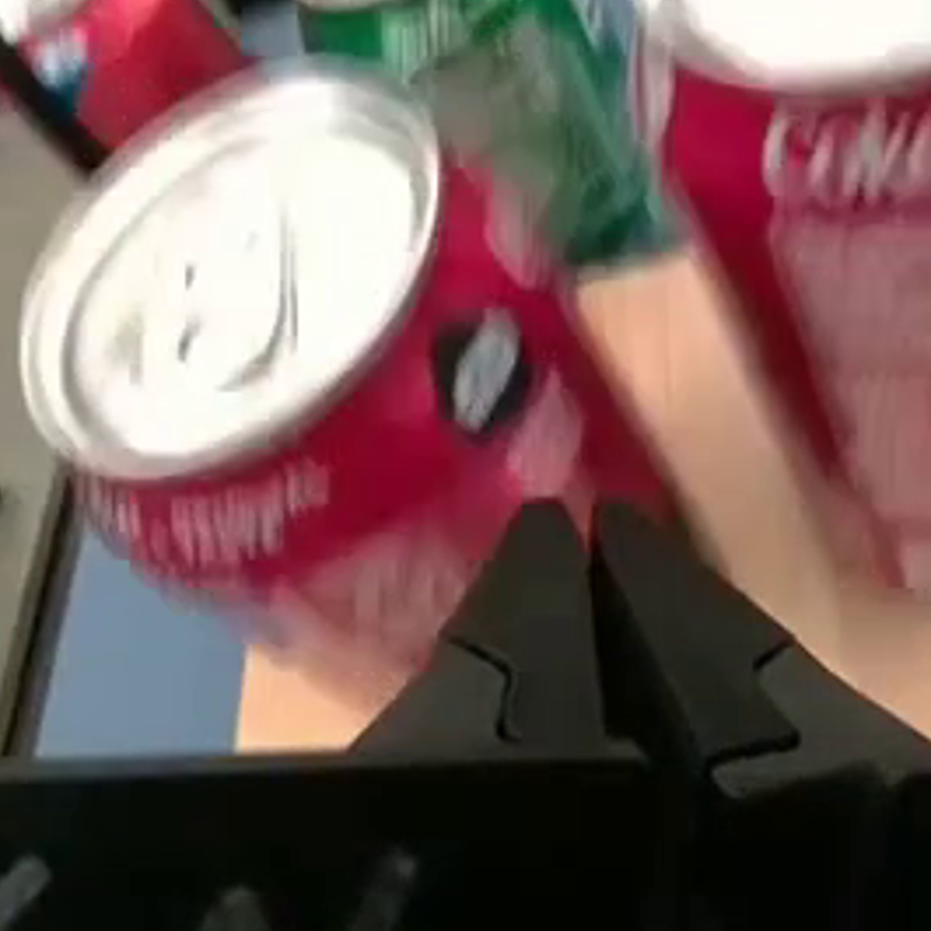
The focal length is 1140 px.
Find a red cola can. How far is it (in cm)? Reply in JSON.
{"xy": [313, 383], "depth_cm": 10.8}
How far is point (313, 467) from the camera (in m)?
0.11
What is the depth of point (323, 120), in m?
0.13
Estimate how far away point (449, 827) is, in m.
0.04
